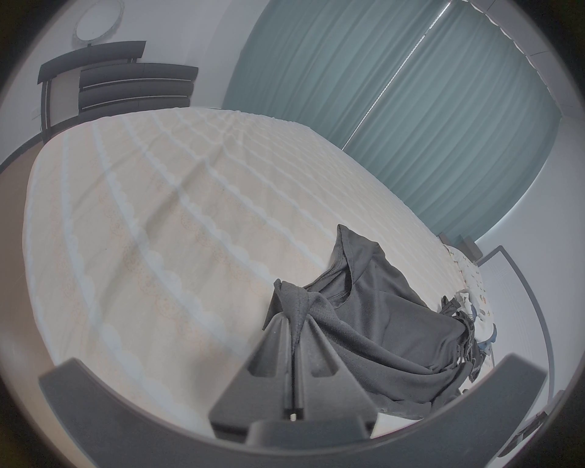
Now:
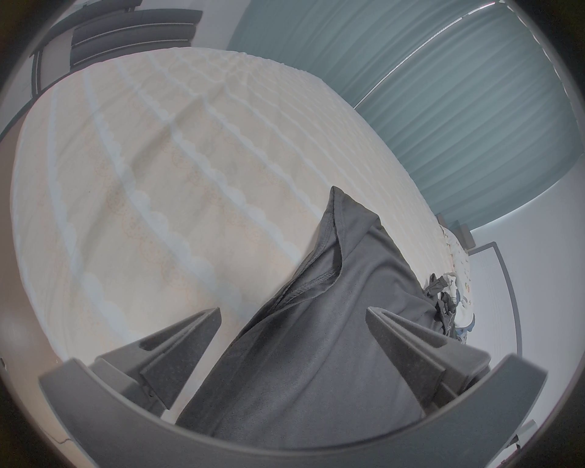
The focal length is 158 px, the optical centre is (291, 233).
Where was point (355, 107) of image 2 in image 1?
[344, 146]
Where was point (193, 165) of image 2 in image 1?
[200, 227]
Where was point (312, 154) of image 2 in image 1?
[307, 204]
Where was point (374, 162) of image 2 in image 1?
[368, 199]
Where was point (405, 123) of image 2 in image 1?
[392, 154]
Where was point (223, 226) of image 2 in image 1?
[230, 283]
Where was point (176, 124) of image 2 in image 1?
[183, 187]
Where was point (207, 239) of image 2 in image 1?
[216, 295]
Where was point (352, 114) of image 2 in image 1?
[341, 157]
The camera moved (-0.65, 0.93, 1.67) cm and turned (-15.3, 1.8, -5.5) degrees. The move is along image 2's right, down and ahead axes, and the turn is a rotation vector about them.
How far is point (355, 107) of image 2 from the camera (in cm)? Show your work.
In image 1: (344, 146)
Lens distortion: too large to triangulate
Estimated depth ≈ 107.0 cm
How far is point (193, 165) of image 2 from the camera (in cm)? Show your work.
In image 1: (200, 227)
Lens distortion: too large to triangulate
Estimated depth ≈ 14.2 cm
